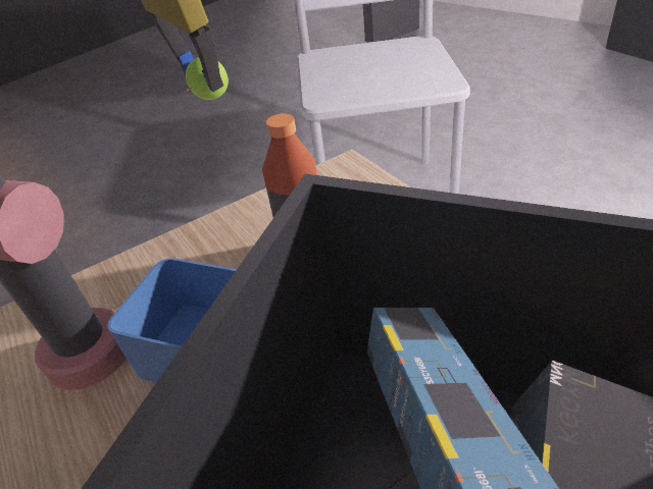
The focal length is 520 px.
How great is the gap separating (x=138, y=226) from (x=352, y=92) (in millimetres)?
902

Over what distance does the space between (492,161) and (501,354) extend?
59.84 inches

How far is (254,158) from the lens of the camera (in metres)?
2.05

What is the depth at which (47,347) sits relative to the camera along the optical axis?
55.9cm

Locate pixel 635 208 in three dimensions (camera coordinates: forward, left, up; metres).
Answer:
(1.580, -0.961, 0.113)

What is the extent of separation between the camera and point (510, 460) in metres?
0.23

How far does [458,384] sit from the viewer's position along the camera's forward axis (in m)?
0.28

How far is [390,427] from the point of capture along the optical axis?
0.48 metres

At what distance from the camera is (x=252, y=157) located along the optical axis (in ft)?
6.75

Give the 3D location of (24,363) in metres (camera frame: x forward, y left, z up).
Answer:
(0.593, 0.339, -0.133)

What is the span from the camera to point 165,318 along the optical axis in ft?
1.98

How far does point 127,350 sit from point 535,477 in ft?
1.36

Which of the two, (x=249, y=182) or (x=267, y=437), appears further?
(x=249, y=182)

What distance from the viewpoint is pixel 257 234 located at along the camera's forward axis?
0.72 m

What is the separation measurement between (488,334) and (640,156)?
1.69m

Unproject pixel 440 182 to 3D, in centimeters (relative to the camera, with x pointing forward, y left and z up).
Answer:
(179.3, -39.6, 21.6)

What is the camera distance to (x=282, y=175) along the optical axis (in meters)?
0.57

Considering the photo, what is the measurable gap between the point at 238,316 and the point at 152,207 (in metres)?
1.65

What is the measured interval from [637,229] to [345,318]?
0.27 meters
